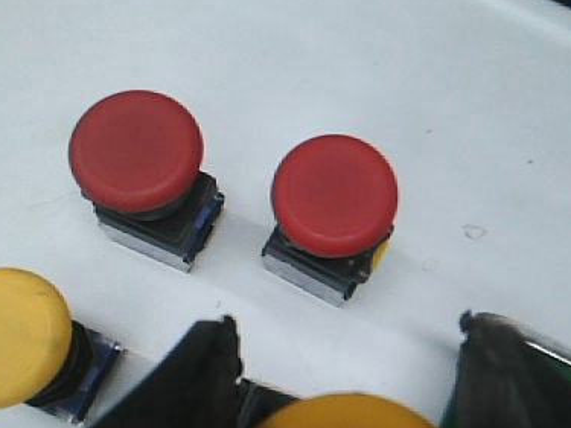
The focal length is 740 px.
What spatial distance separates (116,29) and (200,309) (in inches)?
4.96

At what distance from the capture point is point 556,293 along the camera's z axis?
0.29 m

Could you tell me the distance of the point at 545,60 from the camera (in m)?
0.32

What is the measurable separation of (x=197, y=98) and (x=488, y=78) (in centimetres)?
12.5

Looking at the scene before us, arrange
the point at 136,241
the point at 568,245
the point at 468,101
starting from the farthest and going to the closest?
the point at 468,101
the point at 568,245
the point at 136,241

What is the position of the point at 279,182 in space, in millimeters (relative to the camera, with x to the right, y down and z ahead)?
(-2, -9, 222)

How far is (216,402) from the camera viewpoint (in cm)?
11.1

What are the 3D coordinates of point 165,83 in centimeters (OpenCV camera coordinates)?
(-5.0, -5.4, 31.5)

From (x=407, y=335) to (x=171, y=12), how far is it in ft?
0.55

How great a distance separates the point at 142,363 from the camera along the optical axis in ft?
0.91

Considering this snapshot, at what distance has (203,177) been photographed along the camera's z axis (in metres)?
0.26

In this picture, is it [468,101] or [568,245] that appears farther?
[468,101]

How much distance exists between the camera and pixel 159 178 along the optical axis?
0.724 ft

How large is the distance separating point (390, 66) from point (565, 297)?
121 mm

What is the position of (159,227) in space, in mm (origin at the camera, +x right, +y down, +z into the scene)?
(-42, 5, 254)

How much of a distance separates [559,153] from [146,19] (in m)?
0.18

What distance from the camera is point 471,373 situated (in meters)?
0.12

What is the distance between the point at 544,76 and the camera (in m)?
0.32

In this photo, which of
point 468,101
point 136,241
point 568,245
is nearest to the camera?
point 136,241

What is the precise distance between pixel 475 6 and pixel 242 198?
0.452 ft

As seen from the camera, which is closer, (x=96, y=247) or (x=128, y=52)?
(x=96, y=247)

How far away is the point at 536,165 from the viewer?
0.30 metres

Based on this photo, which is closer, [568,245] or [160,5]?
[568,245]
